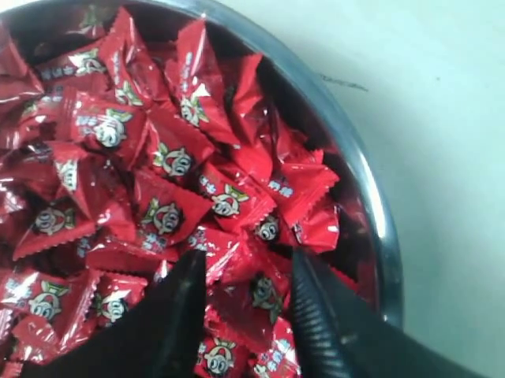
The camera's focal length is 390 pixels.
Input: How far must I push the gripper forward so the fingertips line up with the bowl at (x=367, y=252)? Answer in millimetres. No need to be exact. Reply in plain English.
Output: Close to 16 mm.
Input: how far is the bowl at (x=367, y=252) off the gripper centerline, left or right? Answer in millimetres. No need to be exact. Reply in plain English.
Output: Around 41 mm right.
